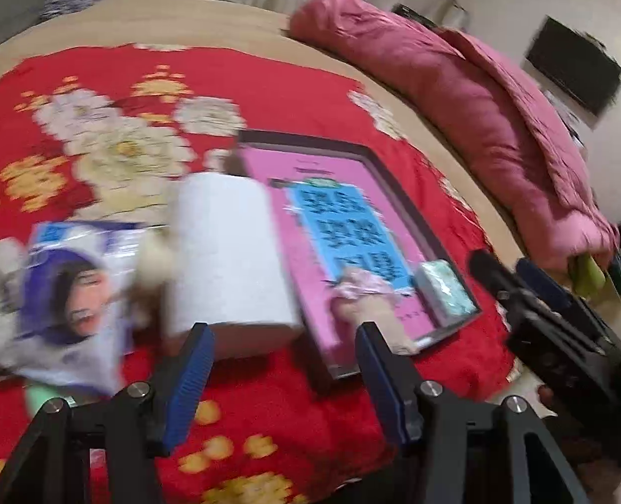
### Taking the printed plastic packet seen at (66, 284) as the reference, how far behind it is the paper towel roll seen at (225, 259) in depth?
0.056 m

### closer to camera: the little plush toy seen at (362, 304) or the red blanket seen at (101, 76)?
the little plush toy

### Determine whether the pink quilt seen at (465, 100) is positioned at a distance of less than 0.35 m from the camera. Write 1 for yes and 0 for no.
0

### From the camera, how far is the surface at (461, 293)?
0.327 m

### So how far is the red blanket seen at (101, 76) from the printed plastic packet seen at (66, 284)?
0.481 m

